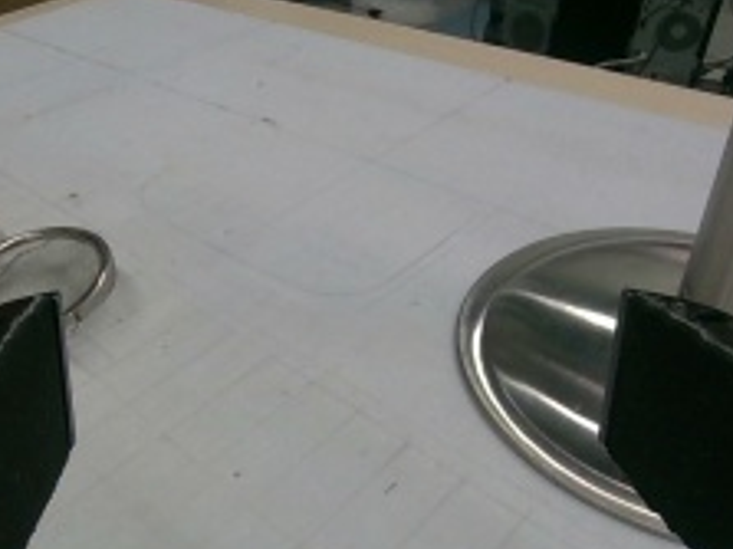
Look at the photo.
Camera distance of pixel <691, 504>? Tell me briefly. The range from the camera to pixel <691, 504> is 9.0 centimeters.
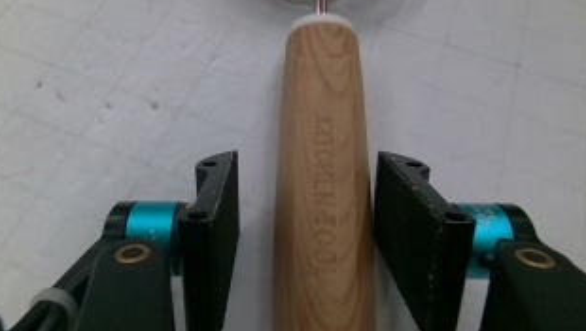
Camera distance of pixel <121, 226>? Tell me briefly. The range from the camera to pixel <121, 226> is 7.3 centimeters.
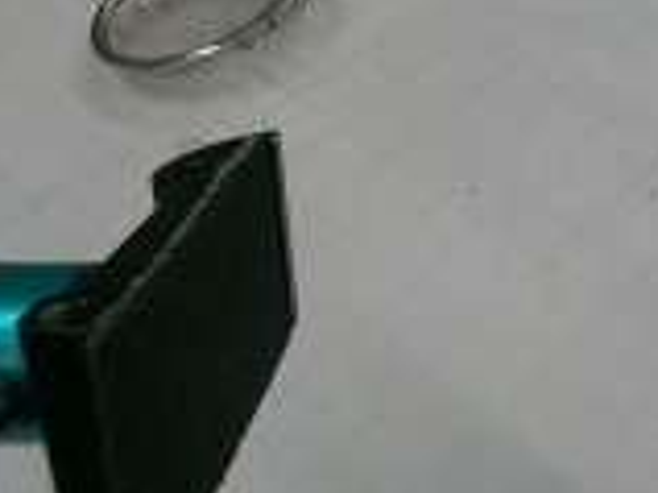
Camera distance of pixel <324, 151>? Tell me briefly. The range from the camera to pixel <324, 151> is 24.3 centimeters.
